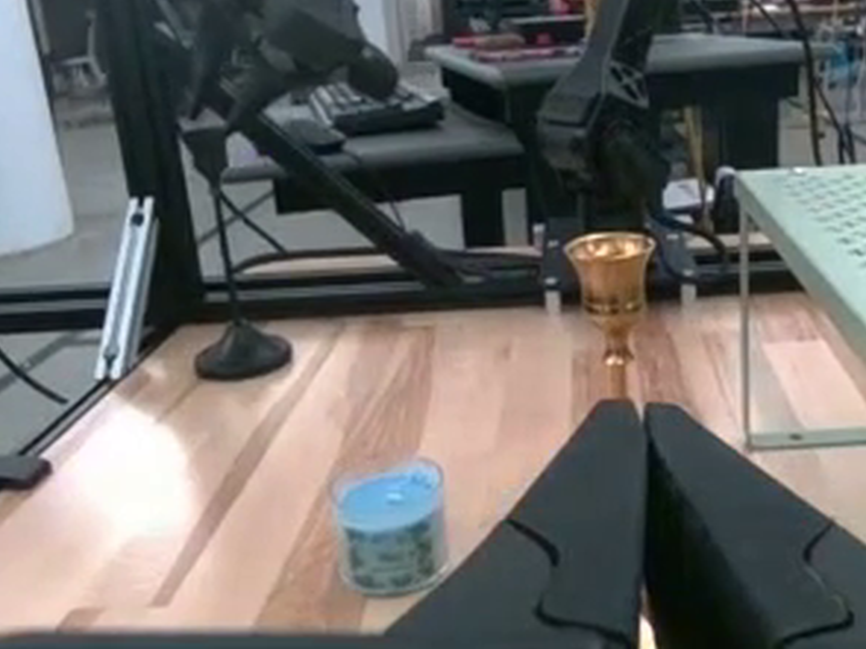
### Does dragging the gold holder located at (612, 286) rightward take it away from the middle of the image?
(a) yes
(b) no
(a)

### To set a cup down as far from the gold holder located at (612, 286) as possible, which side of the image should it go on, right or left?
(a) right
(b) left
(b)

